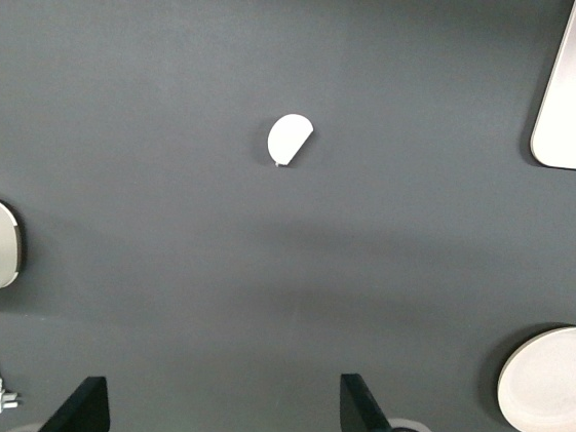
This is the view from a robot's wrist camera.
> is the bun thinner than 4 in across
Yes or no?
Yes.
> Need to know how long the bun is before moving on.
2.6 in.
> What is the distance between the bun @ x=289, y=139 and the plate @ x=539, y=386, measured point to point?
21.3 in.
> Identify whichever of the plate and the bun lies farther from the camera.
The plate.
